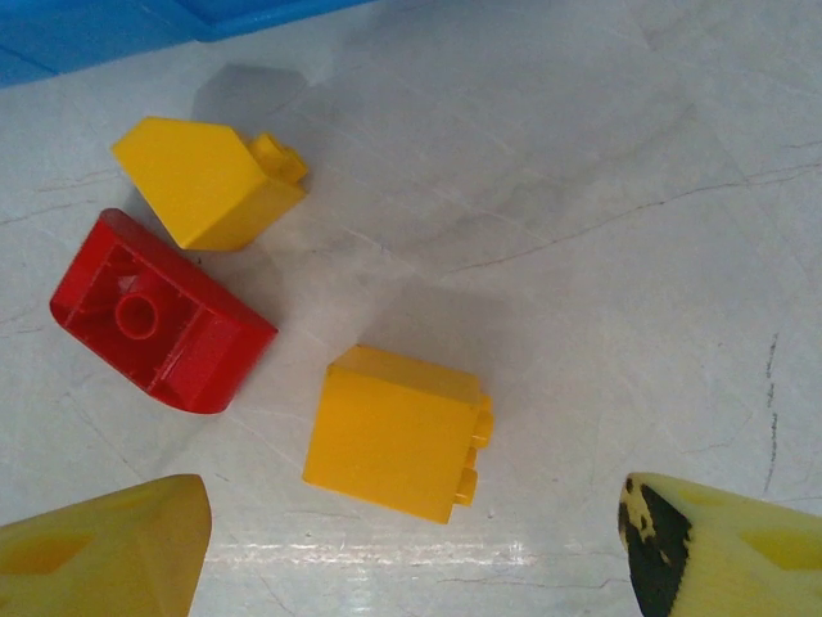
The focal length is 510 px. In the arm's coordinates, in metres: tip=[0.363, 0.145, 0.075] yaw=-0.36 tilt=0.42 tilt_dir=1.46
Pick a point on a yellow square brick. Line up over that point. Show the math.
Yellow square brick: pixel (403, 423)
Where the gripper would land: (426, 448)
Gap right in the image ≈ -0.004 m
Gap up in the image ≈ 0.006 m
Image right, in the arm's axes = (cos(yaw), sin(yaw)) = (cos(-0.36), sin(-0.36)) = (0.936, -0.352)
Image up, in the arm's axes = (-sin(yaw), cos(yaw)) = (0.352, 0.936)
Move = gap right × image right + gap up × image up = -0.004 × (0.936, -0.352) + 0.006 × (0.352, 0.936) = (-0.002, 0.007) m
New position = tip + move = (0.363, 0.145) + (-0.002, 0.007) = (0.361, 0.152) m
Distance to move = √((-0.002)² + 0.007²) = 0.007 m
Lined up to begin with (within 0.02 m)? 0.007 < 0.02, so yes
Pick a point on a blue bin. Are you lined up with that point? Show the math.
Blue bin: pixel (49, 37)
Where the gripper would land: (426, 448)
Gap right in the image ≈ -0.084 m
Gap up in the image ≈ 0.098 m
Image right, in the arm's axes = (cos(yaw), sin(yaw)) = (cos(-0.36), sin(-0.36)) = (0.936, -0.352)
Image up, in the arm's axes = (-sin(yaw), cos(yaw)) = (0.352, 0.936)
Move = gap right × image right + gap up × image up = -0.084 × (0.936, -0.352) + 0.098 × (0.352, 0.936) = (-0.044, 0.121) m
New position = tip + move = (0.363, 0.145) + (-0.044, 0.121) = (0.319, 0.266) m
Distance to move = √((-0.044)² + 0.121²) = 0.129 m
Lined up (within 0.02 m)? 0.129 ≥ 0.02, so no
